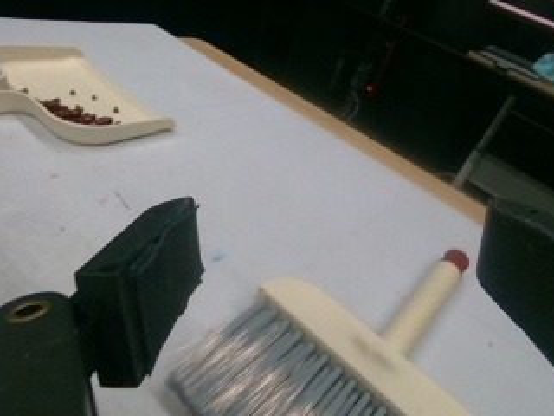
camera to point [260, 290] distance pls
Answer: 22.6 cm
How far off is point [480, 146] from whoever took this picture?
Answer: 147.2 cm
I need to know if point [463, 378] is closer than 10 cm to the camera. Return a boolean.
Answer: false
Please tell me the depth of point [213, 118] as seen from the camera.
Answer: 43.5 cm
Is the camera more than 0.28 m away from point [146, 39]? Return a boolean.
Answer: true
